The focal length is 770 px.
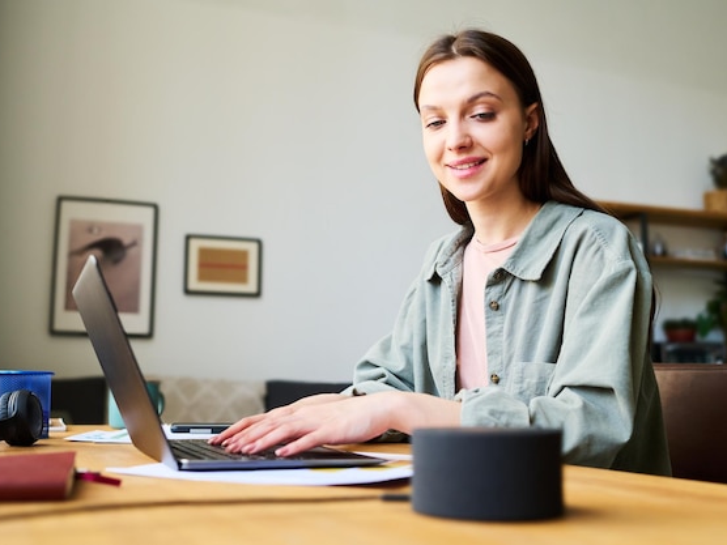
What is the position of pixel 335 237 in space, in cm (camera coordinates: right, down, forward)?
(-16, -20, 429)

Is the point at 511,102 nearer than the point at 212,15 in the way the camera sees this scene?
Yes

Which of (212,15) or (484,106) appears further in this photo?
(212,15)

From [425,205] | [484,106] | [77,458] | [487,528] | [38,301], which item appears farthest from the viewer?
[425,205]

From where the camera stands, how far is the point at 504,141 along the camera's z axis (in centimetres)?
135

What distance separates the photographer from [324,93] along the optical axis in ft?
14.4

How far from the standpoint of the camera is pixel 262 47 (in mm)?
4290

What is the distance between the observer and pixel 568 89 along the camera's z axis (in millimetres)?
5063

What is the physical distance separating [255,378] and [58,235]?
121 centimetres

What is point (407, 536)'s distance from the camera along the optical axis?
0.45 m

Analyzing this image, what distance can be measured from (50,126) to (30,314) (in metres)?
0.94

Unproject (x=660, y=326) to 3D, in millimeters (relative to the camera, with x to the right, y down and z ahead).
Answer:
(1951, 352, 5107)

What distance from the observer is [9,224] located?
369cm

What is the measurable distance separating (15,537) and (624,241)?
97 cm

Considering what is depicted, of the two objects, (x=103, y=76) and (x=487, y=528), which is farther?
(x=103, y=76)

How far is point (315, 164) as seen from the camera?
4316 mm

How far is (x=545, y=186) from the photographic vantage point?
4.71 feet

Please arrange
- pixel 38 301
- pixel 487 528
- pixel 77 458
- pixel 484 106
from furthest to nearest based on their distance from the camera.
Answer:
pixel 38 301 > pixel 484 106 > pixel 77 458 > pixel 487 528

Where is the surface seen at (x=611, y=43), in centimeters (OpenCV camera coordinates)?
(167, -154, 524)

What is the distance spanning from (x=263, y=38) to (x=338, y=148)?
0.73m

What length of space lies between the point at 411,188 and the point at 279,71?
39.6 inches

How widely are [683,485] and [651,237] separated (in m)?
4.74

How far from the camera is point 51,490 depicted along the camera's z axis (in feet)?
1.79
